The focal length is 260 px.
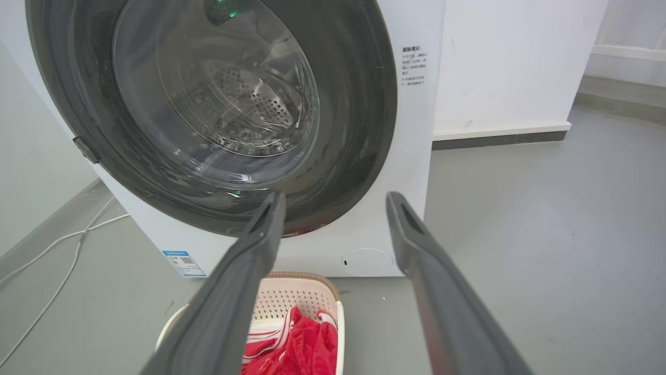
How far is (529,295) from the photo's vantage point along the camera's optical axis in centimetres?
56.3

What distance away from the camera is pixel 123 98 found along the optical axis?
1.250ft

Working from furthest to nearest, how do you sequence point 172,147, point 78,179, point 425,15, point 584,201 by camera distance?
point 78,179 > point 584,201 > point 172,147 > point 425,15

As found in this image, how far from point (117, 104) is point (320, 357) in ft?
1.68

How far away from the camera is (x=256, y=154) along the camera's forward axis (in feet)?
1.56

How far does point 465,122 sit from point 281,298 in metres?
0.89

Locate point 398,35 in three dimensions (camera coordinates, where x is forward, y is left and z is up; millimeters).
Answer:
(304, -81, 177)

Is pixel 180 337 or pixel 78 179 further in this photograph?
pixel 78 179

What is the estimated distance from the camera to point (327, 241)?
1.816ft

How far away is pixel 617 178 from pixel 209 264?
1239 millimetres

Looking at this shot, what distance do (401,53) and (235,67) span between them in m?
0.25

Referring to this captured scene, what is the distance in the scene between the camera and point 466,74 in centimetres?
87.3

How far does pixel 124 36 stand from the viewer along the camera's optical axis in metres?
0.34

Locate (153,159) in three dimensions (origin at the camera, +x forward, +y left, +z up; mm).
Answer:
(432, 301, 42)

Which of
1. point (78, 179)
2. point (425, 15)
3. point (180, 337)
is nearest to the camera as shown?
point (180, 337)

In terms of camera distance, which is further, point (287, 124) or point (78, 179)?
point (78, 179)

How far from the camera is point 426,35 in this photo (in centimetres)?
30.1

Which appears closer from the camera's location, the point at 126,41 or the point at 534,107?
the point at 126,41

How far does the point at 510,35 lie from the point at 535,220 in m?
0.57

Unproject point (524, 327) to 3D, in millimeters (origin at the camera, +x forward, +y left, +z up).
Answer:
(516, -401, -296)

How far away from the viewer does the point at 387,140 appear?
1.089 feet

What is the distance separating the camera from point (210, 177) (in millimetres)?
462

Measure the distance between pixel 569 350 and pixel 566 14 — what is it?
91.0 cm
